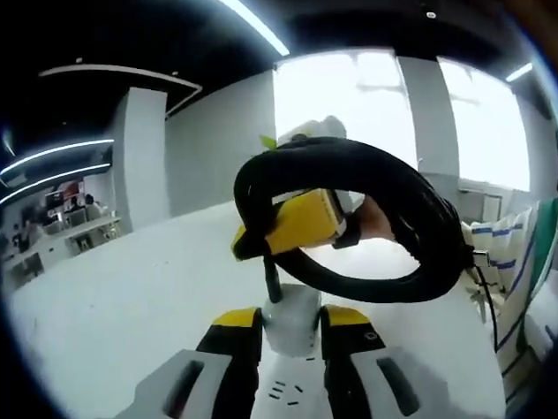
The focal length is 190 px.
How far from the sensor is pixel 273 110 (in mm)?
2179

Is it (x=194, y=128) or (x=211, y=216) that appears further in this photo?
(x=194, y=128)

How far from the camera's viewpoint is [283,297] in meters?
0.105

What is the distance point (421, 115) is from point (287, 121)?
1.613 m

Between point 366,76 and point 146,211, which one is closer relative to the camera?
point 366,76

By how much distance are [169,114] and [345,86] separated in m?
3.178

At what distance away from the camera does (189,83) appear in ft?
6.991

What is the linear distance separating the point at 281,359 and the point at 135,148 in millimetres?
2724

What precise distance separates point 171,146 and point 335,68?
9.959ft

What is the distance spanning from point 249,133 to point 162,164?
131.7cm

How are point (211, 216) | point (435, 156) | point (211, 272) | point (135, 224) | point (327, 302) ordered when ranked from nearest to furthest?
1. point (327, 302)
2. point (211, 272)
3. point (211, 216)
4. point (435, 156)
5. point (135, 224)

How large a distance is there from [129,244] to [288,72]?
98.58 inches

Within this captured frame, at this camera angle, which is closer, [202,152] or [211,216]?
[211,216]

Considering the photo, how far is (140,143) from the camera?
6.222 feet

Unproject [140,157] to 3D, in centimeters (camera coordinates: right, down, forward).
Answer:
(-184.6, -71.5, 192.6)

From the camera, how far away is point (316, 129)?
16.7cm

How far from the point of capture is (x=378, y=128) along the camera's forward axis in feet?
5.587

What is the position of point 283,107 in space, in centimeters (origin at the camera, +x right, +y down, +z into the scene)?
(5.0, -129.1, 211.5)

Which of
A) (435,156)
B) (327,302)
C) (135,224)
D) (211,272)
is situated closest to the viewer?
(327,302)

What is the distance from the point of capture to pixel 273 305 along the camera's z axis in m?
0.101

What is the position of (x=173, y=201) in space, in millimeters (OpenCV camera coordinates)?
(-2037, -185, 3202)

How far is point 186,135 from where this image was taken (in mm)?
2809

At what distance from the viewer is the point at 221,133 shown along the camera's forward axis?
2.530 metres
